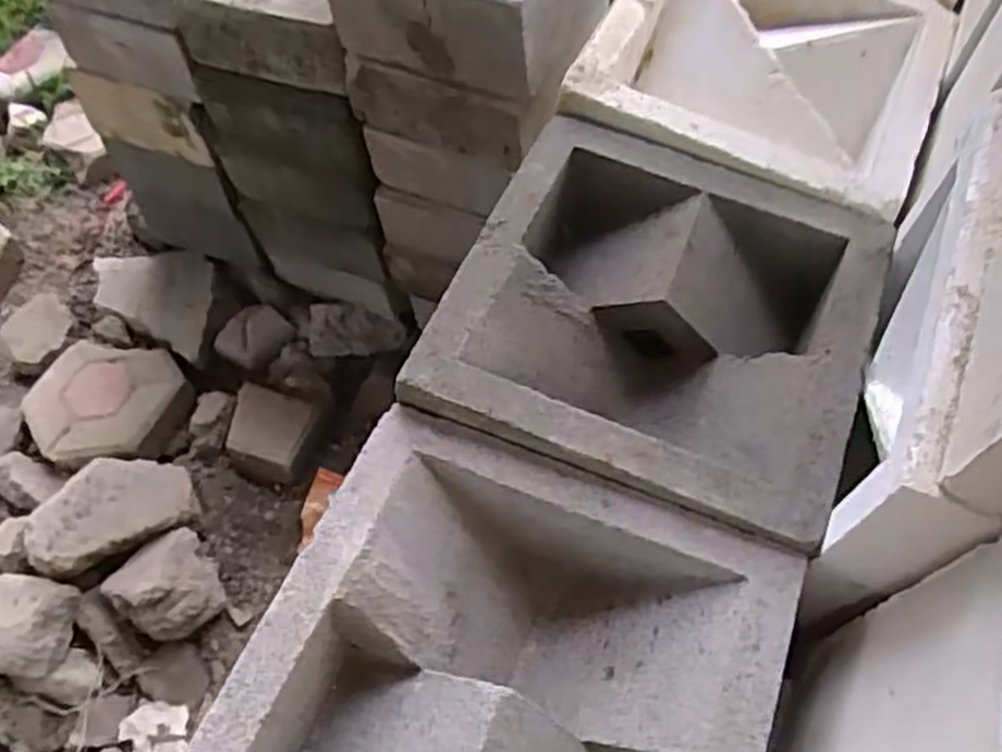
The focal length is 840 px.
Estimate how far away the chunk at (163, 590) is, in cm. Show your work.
Endpoints: (113, 607), (200, 541)
Actual size: about 13.1 cm
Size in pixels = sqrt((200 - 113)^2 + (607 - 541)^2) = 109 px
Depth = focal length * actual size / size in pixels = 840 * 13.1 / 109 = 101.0 cm
